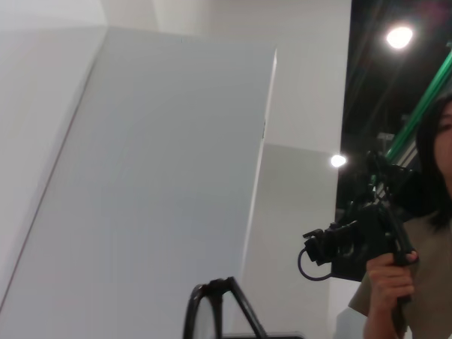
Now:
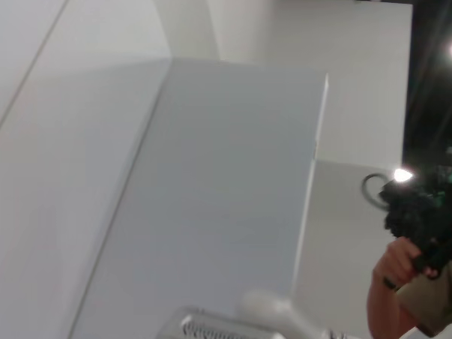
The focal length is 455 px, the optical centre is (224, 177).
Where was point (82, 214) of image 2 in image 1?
[3, 198]
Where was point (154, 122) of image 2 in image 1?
[87, 96]
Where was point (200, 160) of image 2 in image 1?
[141, 139]
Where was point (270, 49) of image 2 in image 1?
[211, 27]
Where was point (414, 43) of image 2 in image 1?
[351, 30]
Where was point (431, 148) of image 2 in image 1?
[364, 134]
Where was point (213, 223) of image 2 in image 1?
[155, 208]
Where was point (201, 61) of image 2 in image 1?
[140, 31]
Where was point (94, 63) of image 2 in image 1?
[16, 23]
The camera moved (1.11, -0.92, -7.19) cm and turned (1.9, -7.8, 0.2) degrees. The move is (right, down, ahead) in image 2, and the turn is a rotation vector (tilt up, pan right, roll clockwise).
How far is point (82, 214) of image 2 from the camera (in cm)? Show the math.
Match in image 1: (3, 198)
Lens distortion: small
With the camera's turn undone = (3, 198) rotated by (-1.9, 7.8, -0.2) degrees = (75, 212)
Shift in x = 75 − 82 = -7 px, too small to triangulate
Depth ≈ 86.6 cm
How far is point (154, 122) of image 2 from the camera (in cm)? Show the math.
Match in image 1: (87, 96)
Lens distortion: small
With the camera's turn undone = (87, 96) rotated by (-1.9, 7.8, -0.2) degrees = (153, 114)
Shift in y = 114 − 122 = -8 px, too small to triangulate
Depth ≈ 109.9 cm
